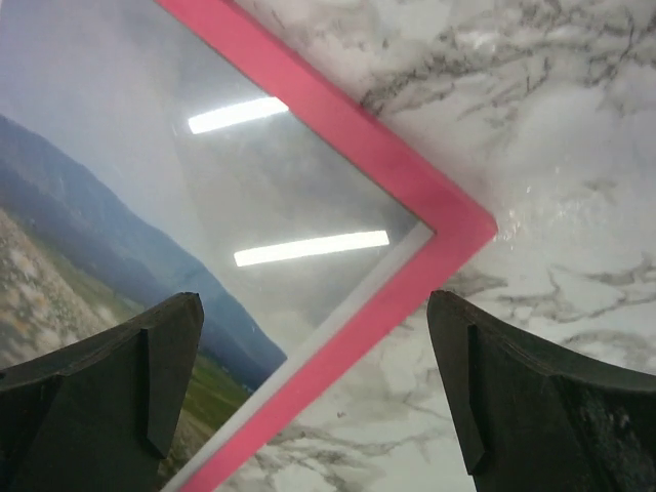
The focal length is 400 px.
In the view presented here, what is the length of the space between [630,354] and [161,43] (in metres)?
0.315

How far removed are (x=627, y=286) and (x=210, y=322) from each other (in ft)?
0.854

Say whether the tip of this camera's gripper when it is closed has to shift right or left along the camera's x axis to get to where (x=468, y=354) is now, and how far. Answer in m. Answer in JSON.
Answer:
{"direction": "right", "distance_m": 0.043}

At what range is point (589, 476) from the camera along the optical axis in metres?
0.063

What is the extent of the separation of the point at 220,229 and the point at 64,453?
0.197 metres

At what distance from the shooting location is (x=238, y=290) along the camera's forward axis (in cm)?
27.7

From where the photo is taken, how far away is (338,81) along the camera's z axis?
0.208m

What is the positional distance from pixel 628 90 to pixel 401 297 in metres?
0.148

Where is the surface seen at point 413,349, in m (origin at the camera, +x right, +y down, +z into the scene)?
(0.053, 0.064, 0.257)

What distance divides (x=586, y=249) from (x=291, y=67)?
17.8 centimetres

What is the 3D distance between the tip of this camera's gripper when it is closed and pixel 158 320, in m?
0.056

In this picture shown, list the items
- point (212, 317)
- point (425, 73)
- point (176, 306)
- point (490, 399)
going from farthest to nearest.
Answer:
point (212, 317)
point (425, 73)
point (176, 306)
point (490, 399)

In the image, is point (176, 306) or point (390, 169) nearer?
point (176, 306)

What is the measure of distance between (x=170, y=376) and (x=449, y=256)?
0.510 ft

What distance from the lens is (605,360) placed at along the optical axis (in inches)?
8.90

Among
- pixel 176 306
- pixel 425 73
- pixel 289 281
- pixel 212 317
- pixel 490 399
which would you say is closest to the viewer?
pixel 490 399

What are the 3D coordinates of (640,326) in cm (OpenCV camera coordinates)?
(16.6, 4.2, 21.4)

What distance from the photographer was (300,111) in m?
0.212

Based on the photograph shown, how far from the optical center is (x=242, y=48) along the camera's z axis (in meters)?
0.206

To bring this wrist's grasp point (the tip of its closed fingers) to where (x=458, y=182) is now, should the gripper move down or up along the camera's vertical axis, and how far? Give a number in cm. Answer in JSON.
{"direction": "up", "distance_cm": 5.4}

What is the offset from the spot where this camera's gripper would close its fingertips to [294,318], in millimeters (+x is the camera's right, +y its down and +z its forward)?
(-18, 28, 124)

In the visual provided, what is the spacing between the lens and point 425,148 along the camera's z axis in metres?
0.209

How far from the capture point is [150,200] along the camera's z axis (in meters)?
0.266

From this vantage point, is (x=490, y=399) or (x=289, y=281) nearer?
(x=490, y=399)

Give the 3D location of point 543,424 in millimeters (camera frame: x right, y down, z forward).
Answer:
(38, 32, 71)

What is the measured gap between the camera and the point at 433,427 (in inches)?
10.92

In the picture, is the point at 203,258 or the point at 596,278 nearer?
the point at 596,278
